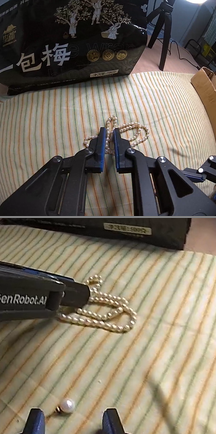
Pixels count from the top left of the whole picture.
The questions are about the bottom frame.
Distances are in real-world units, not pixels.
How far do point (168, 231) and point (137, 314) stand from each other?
0.097 m

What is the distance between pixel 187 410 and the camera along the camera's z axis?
5.14 inches

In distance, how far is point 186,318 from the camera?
173mm

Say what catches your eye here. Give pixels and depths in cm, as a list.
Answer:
- loose pearl earring [67, 405]: 13.2 cm

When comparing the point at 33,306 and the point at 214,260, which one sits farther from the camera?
the point at 214,260

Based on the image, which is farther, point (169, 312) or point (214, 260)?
point (214, 260)

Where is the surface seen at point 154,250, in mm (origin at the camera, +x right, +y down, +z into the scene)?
(46, -74, 229)

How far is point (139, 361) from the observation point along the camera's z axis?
0.499 ft

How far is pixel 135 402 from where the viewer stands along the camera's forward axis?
0.135m

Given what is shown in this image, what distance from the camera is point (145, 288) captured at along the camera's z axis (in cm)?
19.3

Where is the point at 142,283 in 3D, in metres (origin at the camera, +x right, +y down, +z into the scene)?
(0.028, -0.035, 0.197)

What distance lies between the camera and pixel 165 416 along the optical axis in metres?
0.129

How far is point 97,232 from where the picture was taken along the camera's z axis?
0.241 meters

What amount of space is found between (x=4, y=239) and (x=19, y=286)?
0.205 meters

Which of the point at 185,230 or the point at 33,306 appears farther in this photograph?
the point at 185,230

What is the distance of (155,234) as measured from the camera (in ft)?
0.726

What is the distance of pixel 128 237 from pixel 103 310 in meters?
0.097

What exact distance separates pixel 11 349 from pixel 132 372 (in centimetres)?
8.5
